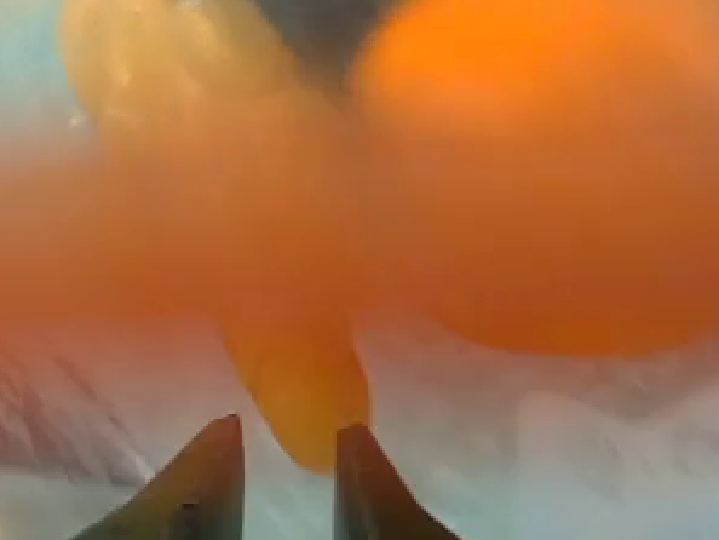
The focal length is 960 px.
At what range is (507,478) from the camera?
0.28 meters

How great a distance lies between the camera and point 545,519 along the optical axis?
27.6 cm

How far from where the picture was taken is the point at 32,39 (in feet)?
1.18

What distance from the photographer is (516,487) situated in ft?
0.91

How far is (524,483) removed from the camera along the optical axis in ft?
0.91

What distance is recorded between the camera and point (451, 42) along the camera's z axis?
0.15 metres
